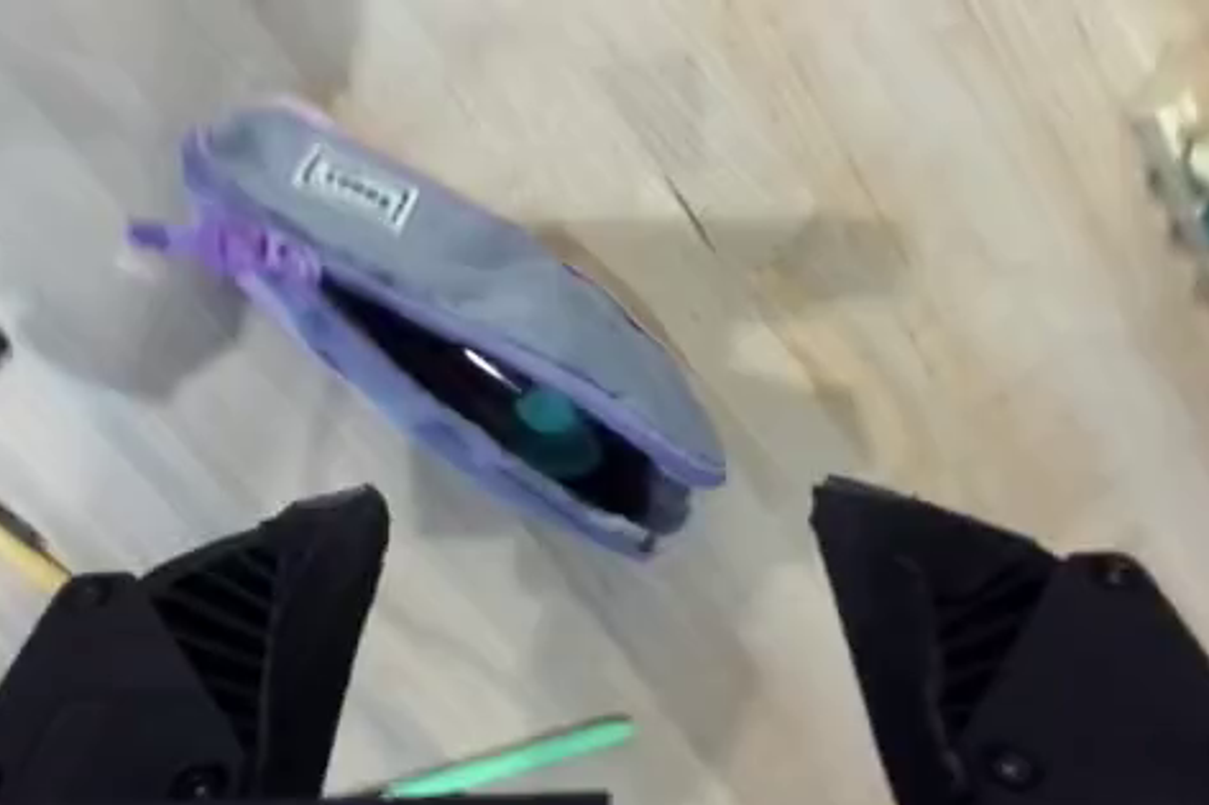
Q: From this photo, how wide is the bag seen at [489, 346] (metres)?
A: About 0.083 metres, judging by the image.
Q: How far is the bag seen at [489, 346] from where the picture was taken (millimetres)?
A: Estimated at 299 millimetres.
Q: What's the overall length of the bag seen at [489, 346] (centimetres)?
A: Estimated 21.8 centimetres.
